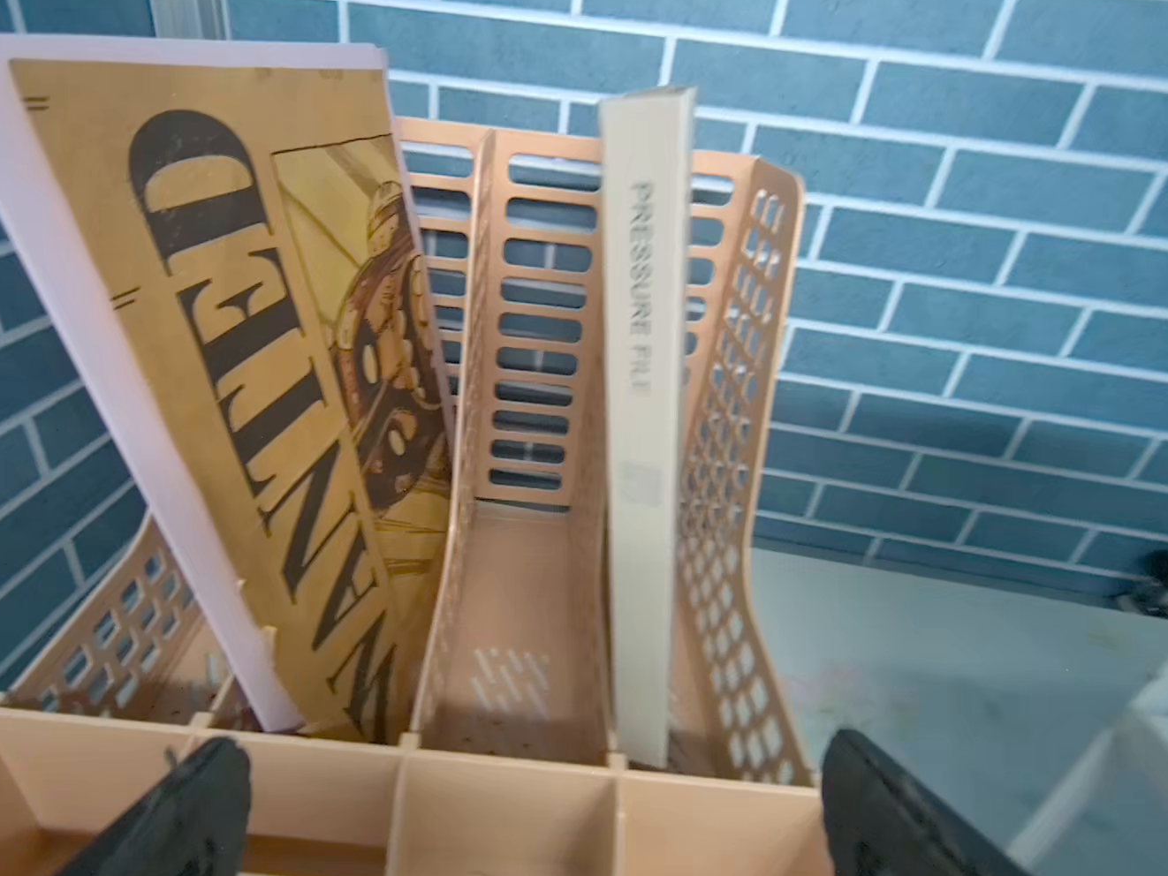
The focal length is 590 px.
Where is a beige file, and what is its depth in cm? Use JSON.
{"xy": [640, 406], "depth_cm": 17.0}
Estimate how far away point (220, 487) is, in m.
0.19
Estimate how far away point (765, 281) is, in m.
0.33
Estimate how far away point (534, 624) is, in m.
0.40
